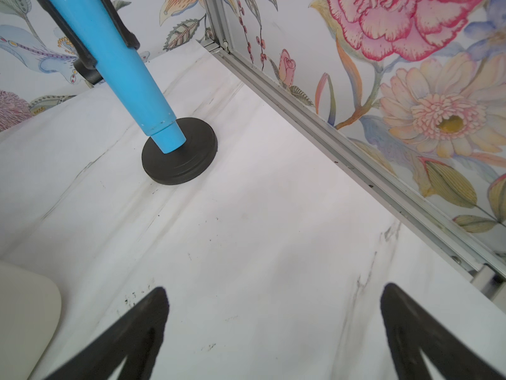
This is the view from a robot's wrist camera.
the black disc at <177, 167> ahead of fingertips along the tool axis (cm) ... 20.6
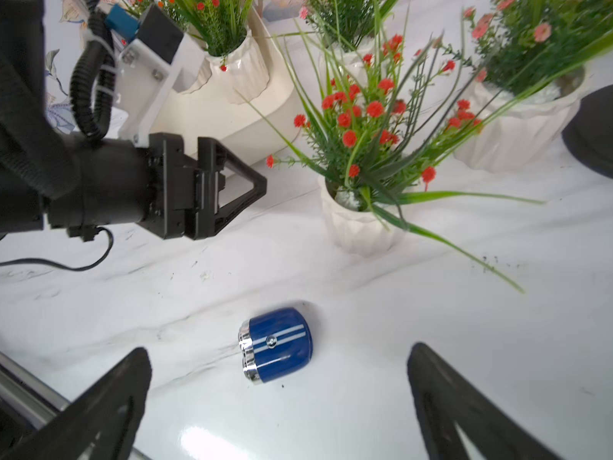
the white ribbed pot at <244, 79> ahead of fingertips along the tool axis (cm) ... 40.9
